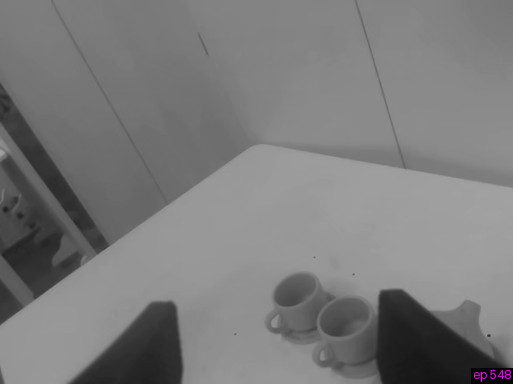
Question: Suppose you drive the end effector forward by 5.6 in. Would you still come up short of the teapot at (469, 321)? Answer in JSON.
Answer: {"answer": true}

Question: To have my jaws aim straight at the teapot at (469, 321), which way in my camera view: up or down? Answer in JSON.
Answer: {"answer": "down"}

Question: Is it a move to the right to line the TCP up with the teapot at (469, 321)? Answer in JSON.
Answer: {"answer": true}

